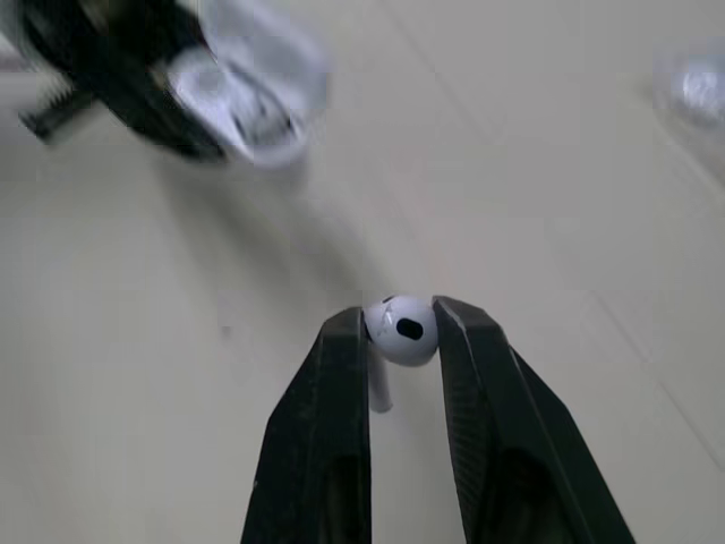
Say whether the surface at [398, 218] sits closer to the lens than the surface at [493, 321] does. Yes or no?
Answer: no
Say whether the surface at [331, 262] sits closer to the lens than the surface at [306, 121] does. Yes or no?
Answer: no
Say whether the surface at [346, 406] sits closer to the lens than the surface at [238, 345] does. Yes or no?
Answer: yes
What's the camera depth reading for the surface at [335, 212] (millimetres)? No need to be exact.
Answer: 294 mm
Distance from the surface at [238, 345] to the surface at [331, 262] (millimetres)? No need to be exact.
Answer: 75 mm
